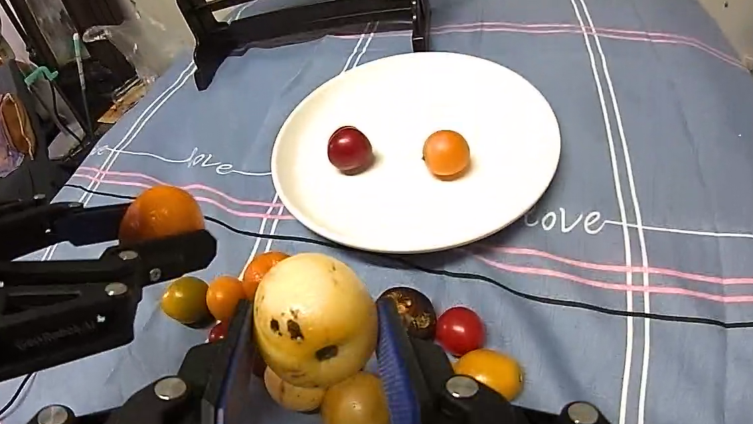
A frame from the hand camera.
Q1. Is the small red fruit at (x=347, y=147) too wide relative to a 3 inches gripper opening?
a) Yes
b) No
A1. b

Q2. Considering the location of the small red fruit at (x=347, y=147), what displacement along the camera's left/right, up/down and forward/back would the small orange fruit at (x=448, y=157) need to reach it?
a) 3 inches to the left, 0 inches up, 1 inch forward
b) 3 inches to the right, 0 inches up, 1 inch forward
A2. a

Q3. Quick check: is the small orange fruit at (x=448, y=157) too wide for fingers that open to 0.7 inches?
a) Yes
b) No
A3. a

